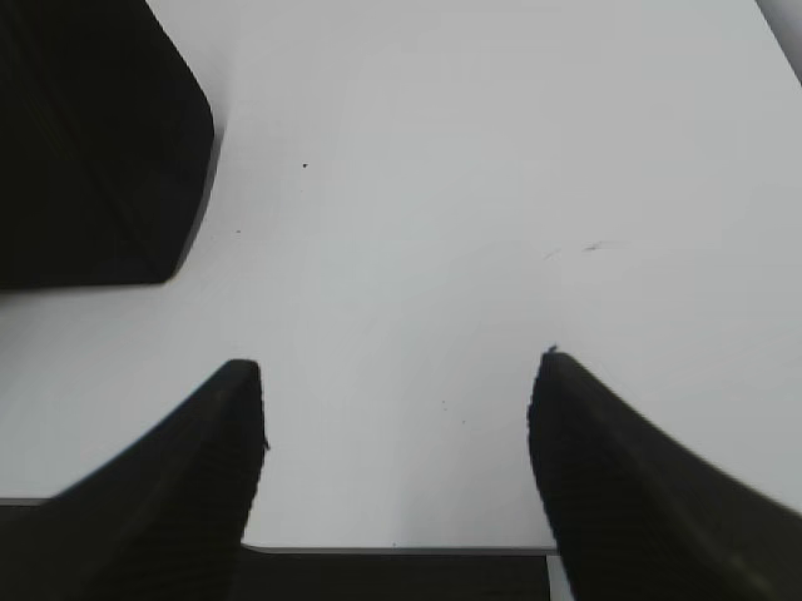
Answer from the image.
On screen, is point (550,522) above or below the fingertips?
below
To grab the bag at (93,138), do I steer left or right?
left
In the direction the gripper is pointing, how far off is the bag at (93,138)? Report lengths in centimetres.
24.1
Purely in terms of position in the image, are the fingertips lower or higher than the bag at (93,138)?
lower
